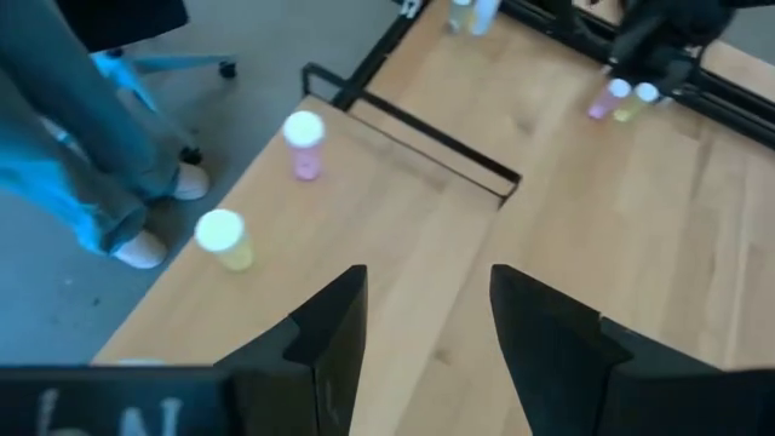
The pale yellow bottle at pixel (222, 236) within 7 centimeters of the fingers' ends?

no

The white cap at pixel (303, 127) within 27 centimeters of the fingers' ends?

yes

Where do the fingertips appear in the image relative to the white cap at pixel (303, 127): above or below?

below

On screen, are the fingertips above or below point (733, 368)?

above

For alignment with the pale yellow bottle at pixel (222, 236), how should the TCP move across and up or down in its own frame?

left by 10.8 centimeters, down by 3.8 centimeters

